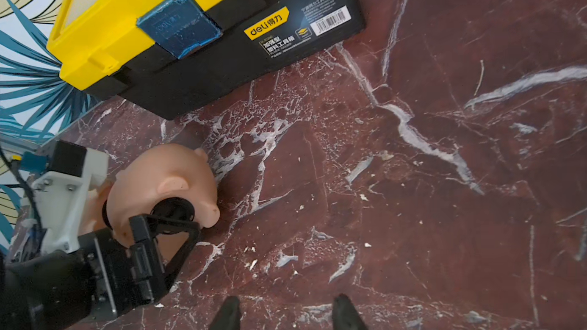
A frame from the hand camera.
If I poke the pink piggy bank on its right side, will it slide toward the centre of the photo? No.
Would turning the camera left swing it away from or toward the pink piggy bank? Toward.
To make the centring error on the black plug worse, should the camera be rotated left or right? Right.
